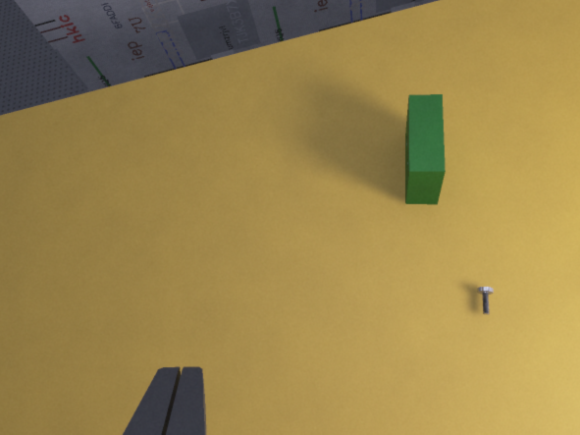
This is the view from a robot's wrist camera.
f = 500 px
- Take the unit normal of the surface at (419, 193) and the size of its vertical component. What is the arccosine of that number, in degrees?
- roughly 90 deg
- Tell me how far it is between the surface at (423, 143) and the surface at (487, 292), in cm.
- roughly 13.3cm
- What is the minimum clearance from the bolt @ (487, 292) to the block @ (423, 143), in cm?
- roughly 8.4cm
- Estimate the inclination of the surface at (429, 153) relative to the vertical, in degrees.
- roughly 90 deg
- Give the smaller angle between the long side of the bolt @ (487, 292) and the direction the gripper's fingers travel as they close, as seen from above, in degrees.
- roughly 82 deg
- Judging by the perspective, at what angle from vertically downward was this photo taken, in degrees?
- roughly 26 deg
